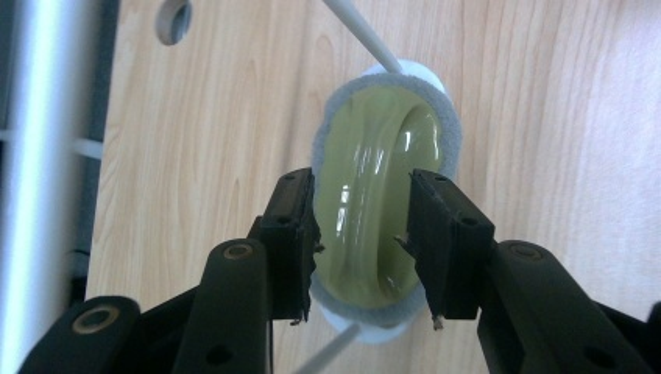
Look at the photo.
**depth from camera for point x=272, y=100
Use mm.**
Relative to the camera, point x=272, y=100 sits at a depth of 263 millimetres.

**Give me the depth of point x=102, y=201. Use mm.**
In this image, the depth of point x=102, y=201 is roughly 355 millimetres.

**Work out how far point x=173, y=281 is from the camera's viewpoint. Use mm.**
From the lens, point x=173, y=281 is about 308 millimetres away.

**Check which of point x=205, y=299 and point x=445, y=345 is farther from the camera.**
In this photo, of point x=205, y=299 and point x=445, y=345, the more distant one is point x=445, y=345.

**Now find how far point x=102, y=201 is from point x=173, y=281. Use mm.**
The distance from point x=173, y=281 to point x=102, y=201 is 130 millimetres.

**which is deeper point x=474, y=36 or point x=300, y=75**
Given point x=474, y=36 and point x=300, y=75, the farther one from the lens is point x=300, y=75.

